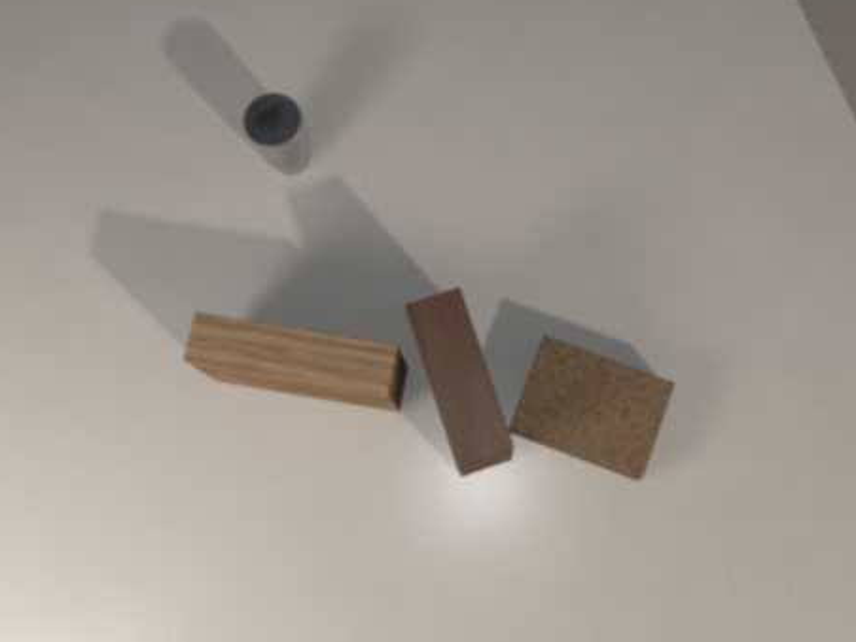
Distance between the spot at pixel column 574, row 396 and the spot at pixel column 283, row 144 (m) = 0.339
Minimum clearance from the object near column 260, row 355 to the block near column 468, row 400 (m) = 0.015
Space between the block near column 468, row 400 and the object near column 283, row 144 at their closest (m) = 0.189
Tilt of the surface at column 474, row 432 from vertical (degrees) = 90
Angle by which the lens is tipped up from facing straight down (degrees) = 15
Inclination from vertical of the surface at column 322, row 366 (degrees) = 90
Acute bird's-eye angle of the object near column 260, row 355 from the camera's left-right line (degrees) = 11
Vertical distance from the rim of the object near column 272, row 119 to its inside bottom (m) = 0.077
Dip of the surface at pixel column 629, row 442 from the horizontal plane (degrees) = 0
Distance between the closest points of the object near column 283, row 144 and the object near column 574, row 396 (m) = 0.279
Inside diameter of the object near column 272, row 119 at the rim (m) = 0.050
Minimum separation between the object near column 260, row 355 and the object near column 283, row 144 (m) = 0.159
